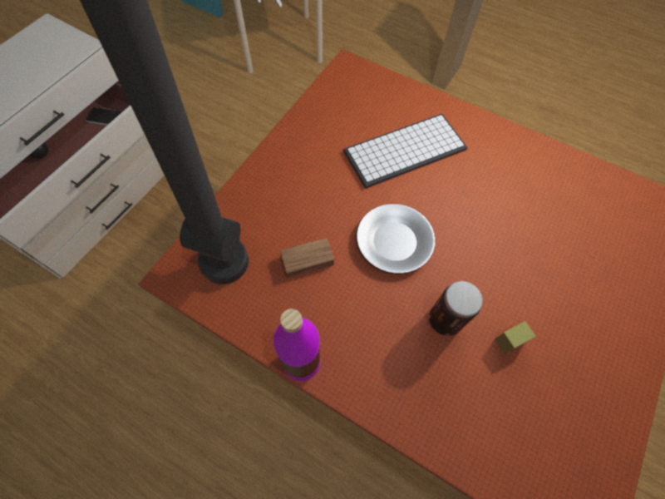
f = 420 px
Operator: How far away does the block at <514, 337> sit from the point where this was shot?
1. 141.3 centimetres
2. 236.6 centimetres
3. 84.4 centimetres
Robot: 3.
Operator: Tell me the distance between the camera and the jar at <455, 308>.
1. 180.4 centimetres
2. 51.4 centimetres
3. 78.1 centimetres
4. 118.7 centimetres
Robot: 3.
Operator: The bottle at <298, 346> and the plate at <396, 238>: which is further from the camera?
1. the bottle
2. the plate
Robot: 2.
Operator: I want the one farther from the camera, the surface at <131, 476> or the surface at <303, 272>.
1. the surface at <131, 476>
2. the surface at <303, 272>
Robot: 1.
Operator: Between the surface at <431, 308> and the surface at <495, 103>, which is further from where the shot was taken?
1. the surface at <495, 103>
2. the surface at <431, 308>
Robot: 1.
